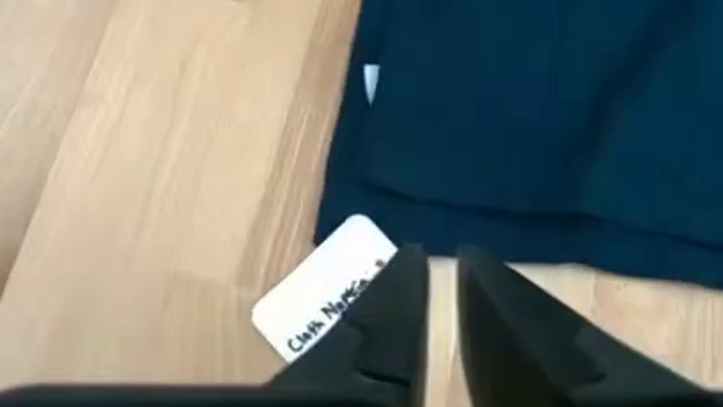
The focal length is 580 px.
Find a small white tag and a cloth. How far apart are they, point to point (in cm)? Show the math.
Small white tag: pixel (295, 314), depth ≈ 18.0 cm
Cloth: pixel (658, 29), depth ≈ 23.3 cm
Offset in the image plane ≈ 17.3 cm
Depth offset = 23.3 - 18.0 = 5.3 cm
Straight-line distance = sqrt(offset in the image plane^2 + depth offset^2) = sqrt(17.3^2 + 5.3^2) = 18.1 cm
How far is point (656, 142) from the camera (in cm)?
21.8
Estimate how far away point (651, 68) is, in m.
0.227
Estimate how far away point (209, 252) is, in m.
0.183
